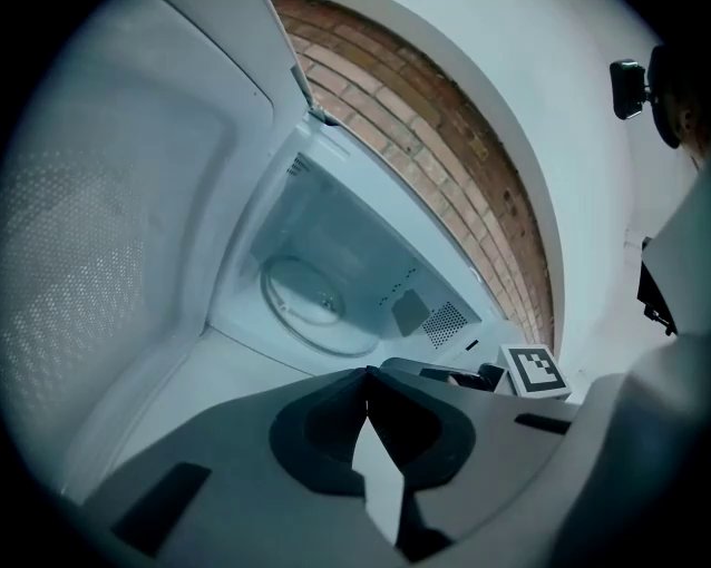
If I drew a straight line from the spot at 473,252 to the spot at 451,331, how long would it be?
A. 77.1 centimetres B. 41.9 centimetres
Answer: B
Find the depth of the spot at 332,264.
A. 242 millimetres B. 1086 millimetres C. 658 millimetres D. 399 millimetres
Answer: D
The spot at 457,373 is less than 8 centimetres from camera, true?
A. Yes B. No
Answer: B
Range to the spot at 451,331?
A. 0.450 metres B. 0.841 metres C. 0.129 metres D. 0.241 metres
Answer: D
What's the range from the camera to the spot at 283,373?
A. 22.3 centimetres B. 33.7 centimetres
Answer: A
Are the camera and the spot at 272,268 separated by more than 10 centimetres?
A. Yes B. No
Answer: A
